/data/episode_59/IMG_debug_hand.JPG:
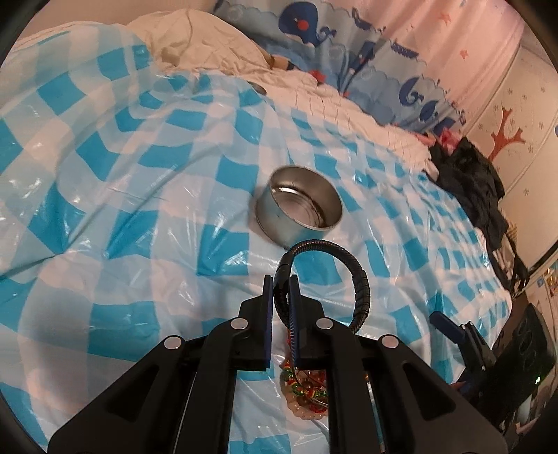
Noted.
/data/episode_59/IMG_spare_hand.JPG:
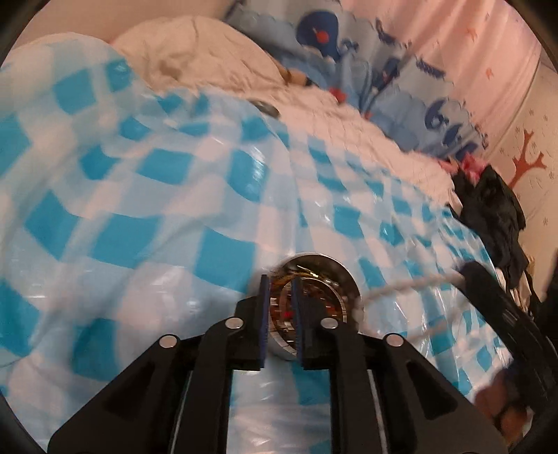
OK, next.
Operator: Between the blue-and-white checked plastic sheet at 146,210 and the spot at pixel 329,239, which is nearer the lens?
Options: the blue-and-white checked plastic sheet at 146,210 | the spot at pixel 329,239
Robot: the blue-and-white checked plastic sheet at 146,210
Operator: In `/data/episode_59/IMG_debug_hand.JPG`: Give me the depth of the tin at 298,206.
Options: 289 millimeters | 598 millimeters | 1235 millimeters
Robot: 289 millimeters
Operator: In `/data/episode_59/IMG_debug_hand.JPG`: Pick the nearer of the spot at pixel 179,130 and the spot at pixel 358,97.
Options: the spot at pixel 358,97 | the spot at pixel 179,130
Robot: the spot at pixel 179,130
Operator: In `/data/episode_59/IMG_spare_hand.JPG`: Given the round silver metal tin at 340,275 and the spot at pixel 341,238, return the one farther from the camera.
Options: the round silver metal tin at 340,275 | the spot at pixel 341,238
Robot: the spot at pixel 341,238
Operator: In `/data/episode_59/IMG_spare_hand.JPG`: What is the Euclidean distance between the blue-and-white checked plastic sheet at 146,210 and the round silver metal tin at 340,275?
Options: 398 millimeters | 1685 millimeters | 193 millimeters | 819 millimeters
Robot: 193 millimeters
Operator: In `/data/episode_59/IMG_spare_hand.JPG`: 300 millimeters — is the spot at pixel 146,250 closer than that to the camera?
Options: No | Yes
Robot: Yes
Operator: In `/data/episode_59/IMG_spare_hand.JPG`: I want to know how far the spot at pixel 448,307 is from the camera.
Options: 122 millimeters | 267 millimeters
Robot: 267 millimeters
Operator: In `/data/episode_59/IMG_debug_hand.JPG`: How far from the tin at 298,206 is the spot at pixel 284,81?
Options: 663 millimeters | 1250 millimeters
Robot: 663 millimeters
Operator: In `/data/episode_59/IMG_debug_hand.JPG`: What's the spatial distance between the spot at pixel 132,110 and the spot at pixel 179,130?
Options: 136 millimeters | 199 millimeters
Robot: 136 millimeters
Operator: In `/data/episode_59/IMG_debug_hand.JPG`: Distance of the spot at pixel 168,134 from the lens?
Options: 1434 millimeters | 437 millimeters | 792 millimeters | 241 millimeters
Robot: 241 millimeters
